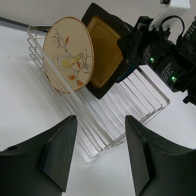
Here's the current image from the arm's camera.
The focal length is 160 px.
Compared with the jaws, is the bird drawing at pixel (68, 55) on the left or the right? left
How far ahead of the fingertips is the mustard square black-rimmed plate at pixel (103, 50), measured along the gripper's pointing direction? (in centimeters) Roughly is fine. roughly 30cm
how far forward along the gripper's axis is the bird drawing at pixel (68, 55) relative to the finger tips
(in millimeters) roughly 269mm
